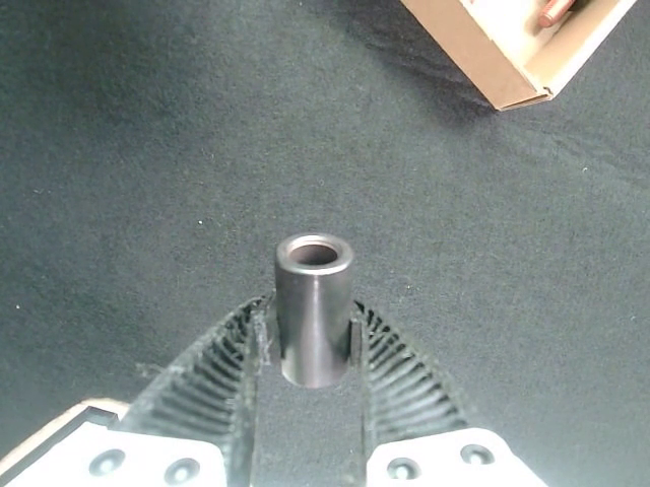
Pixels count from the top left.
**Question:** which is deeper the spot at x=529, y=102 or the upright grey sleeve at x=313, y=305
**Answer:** the spot at x=529, y=102

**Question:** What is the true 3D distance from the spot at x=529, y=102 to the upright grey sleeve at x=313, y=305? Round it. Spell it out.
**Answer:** seventeen centimetres

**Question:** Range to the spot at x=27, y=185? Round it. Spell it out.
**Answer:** twenty centimetres

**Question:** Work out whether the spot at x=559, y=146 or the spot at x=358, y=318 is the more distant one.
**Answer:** the spot at x=559, y=146

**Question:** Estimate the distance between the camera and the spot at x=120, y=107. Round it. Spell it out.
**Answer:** twenty-one centimetres

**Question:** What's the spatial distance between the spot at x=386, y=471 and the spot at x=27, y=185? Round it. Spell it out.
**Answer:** twenty centimetres

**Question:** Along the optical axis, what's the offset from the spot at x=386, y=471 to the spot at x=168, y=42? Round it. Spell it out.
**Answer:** thirteen centimetres

